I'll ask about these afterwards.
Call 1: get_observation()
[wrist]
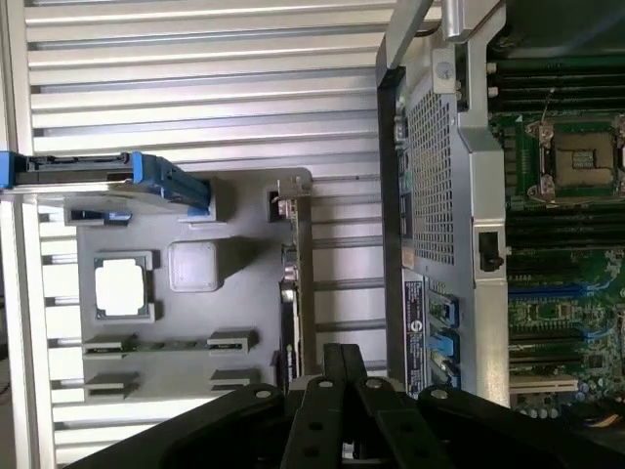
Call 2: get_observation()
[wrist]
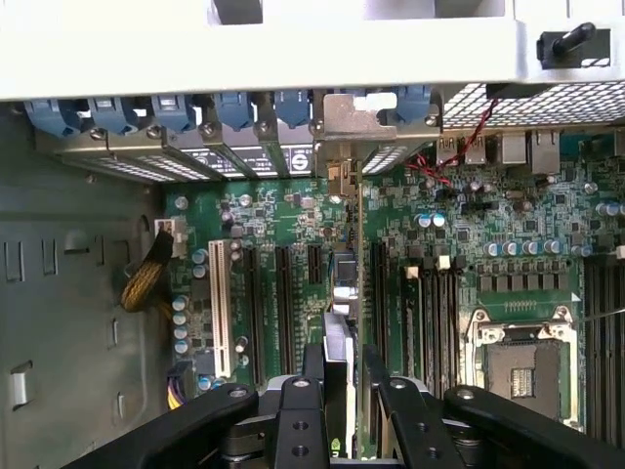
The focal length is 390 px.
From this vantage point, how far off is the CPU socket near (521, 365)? About 253 mm.
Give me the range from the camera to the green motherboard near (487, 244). It's 248 mm away.
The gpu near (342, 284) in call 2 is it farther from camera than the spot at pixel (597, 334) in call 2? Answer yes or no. No.
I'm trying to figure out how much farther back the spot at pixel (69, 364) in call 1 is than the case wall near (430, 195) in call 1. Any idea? by 103 mm
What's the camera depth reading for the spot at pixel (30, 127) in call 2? Looks like 138 mm.
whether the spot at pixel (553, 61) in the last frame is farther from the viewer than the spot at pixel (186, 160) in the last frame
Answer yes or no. No.
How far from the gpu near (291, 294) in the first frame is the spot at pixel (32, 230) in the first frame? About 268 mm apart.
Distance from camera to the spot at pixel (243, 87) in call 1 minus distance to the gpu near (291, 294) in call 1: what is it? 77 mm farther.
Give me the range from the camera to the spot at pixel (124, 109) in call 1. 362 mm.
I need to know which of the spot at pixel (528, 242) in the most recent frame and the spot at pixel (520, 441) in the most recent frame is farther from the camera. The spot at pixel (528, 242) in the most recent frame, by depth.
